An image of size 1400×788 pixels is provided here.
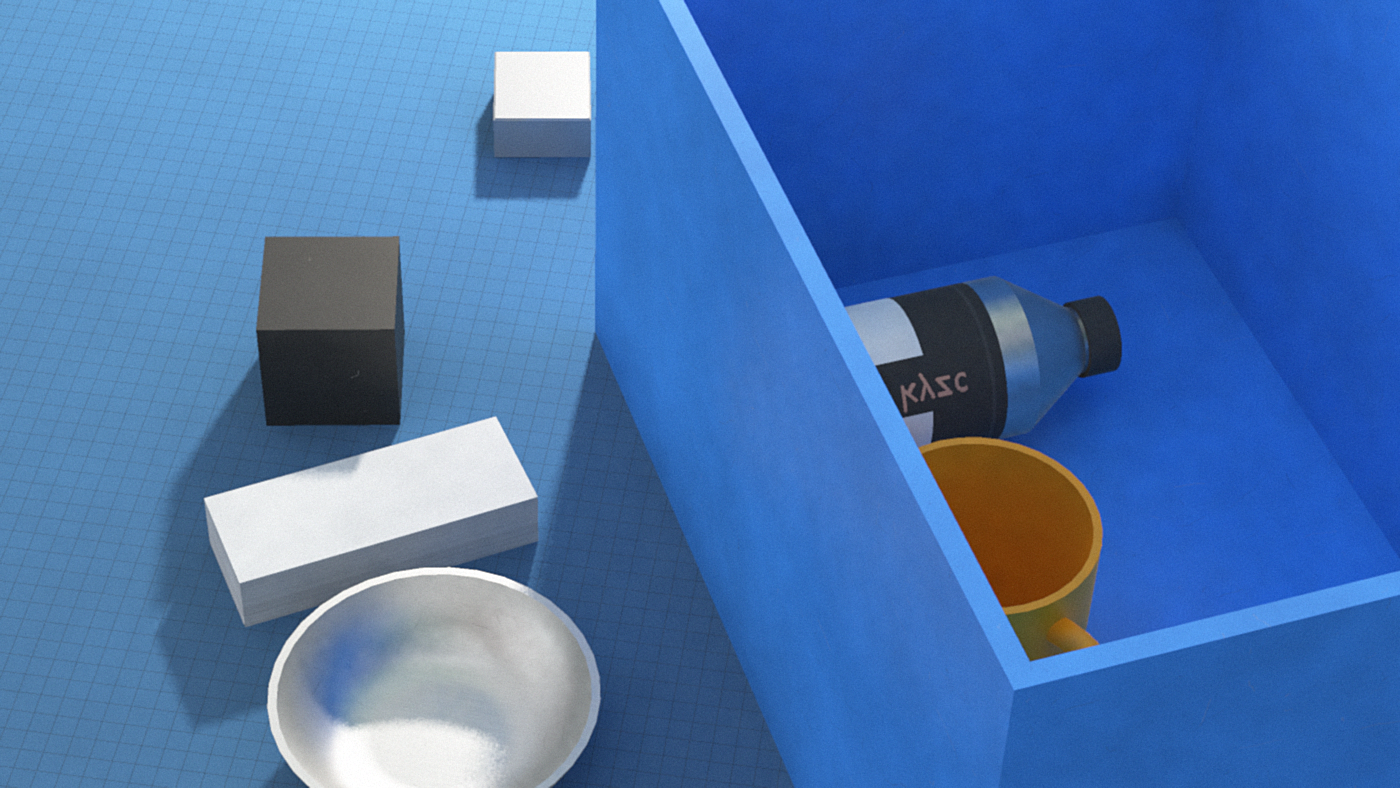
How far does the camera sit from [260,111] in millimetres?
1296

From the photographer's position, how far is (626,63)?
1.06 meters

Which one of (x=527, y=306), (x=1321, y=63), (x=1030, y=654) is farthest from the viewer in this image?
(x=527, y=306)

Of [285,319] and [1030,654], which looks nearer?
[1030,654]

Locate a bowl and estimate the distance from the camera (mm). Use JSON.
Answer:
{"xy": [434, 686], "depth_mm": 1071}

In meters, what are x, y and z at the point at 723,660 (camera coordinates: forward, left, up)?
(1.088, -0.009, -0.096)

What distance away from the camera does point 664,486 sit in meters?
1.15

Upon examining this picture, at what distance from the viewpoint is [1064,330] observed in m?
1.14

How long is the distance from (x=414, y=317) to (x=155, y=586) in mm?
168

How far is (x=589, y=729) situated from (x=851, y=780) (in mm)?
102

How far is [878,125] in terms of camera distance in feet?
3.83

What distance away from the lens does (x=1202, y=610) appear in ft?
3.63

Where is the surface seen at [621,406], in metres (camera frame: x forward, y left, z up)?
(1.177, 0.031, -0.005)

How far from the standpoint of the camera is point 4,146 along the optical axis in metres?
1.28

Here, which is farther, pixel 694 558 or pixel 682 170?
pixel 694 558

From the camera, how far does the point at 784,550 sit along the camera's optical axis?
99.6cm

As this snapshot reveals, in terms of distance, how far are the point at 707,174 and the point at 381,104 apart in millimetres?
346

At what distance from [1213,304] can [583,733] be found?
1.154 ft
